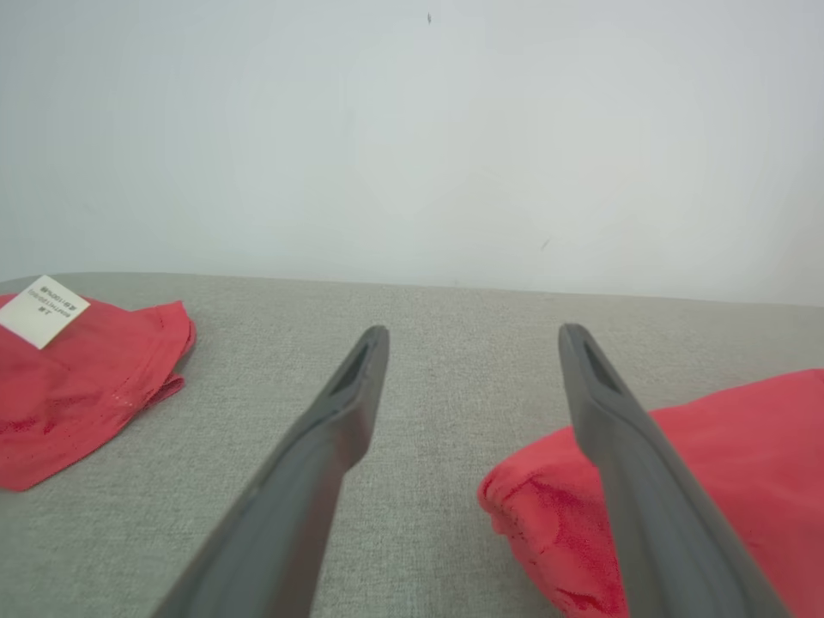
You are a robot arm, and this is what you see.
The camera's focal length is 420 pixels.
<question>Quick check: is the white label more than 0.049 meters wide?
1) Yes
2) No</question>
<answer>2</answer>
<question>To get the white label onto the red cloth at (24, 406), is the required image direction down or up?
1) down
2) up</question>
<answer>1</answer>
